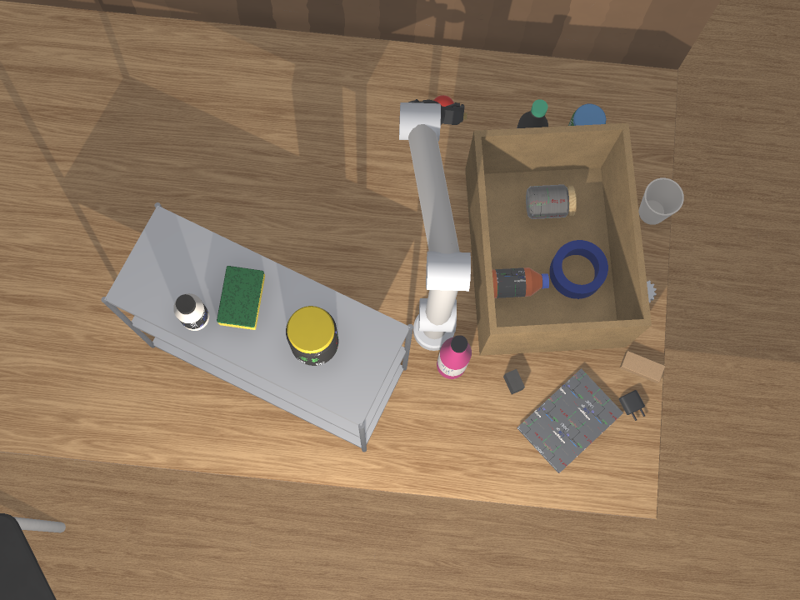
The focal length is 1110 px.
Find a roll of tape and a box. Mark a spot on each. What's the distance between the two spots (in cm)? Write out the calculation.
Roll of tape: at (589, 254), depth ≈ 228.6 cm
Box: at (642, 367), depth ≈ 224.6 cm
Gap in the image plane ≈ 24.9 cm
Depth gap = 228.6 − 224.6 = 4.0 cm
Total distance = √(gap in the image plane² + depth gap²) = √(24.9² + 4.0²) = 25.2 cm
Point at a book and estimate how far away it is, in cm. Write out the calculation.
Pixel: (570, 421)
Edges: (538, 450), (602, 390)
Size in the image = √((602 − 538)² + (450 − 390)²) = 88 px
Physical size ≈ 17.8 cm
Depth = focal length × physical size ÷ size in the image = 1110 × 17.8 ÷ 88 = 224.5 cm
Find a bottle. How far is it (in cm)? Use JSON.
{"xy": [517, 282], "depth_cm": 224.1}
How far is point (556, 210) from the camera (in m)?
2.28
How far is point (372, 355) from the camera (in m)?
1.84
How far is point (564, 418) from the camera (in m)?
2.23
